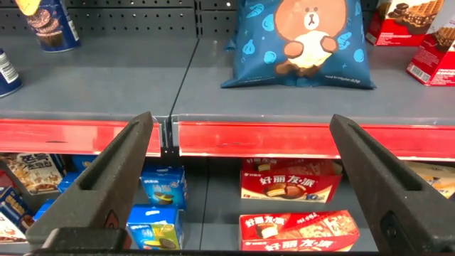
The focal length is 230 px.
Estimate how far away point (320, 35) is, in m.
0.30
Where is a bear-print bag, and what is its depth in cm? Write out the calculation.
Position in the image: (299, 38)
Endpoints: (234, 43), (364, 44)
Apparent size = sqrt((364 - 234)^2 + (44 - 43)^2) = 130 px
True size: about 17.1 cm
Depth = focal length * true size / apparent size = 230 * 17.1 / 130 = 30.3 cm
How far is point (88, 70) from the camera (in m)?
0.38
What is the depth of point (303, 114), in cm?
28.2
